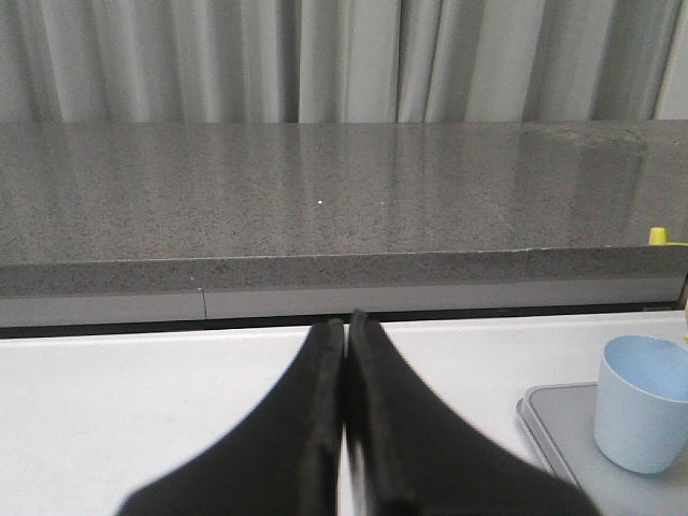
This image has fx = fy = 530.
depth offset the point at (485, 242) relative to the point at (395, 484):
21.9 inches
the point at (163, 104) camera distance:
44.5 inches
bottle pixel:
No bottle in view
